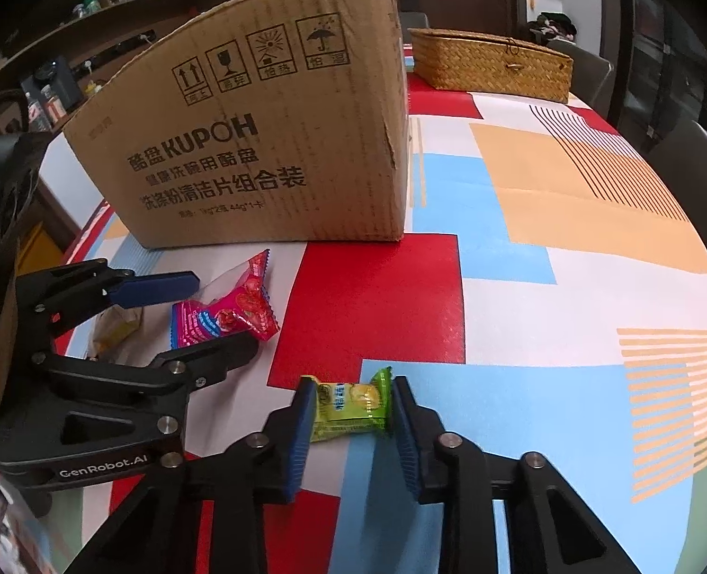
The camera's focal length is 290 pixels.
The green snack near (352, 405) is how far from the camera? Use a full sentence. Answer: From where the picture was taken, the green snack near (352, 405) is about 10.9cm away.
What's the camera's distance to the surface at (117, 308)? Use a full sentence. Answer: The surface at (117, 308) sits 15.7cm from the camera.
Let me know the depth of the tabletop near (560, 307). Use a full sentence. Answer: The depth of the tabletop near (560, 307) is 13.3cm.
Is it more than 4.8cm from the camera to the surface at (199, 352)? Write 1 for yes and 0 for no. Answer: 1
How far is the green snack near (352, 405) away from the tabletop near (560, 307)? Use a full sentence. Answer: The direct distance between the green snack near (352, 405) and the tabletop near (560, 307) works out to 12.5cm.
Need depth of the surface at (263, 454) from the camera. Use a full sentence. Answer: In this image, the depth of the surface at (263, 454) is roughly 6.7cm.
